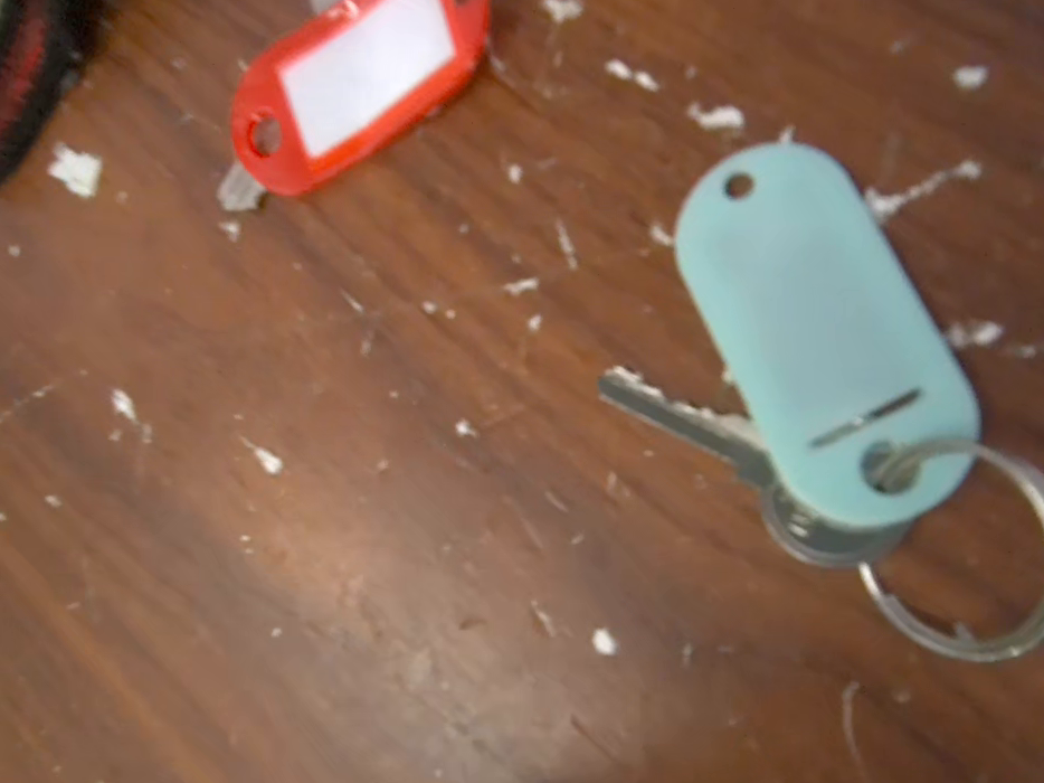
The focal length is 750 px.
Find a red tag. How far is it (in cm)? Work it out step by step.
Position in the image: (343, 85)
Endpoints: (321, 13), (410, 128)
Span in the image = √((410 − 321)² + (128 − 13)²) = 145 px
Physical span ≈ 2.4 cm
Distance from the camera = focal length × physical span / span in the image = 750 × 2.4 / 145 = 12.4 cm
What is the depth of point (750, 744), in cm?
10.1
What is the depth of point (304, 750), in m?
0.13
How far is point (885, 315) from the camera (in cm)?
9.5
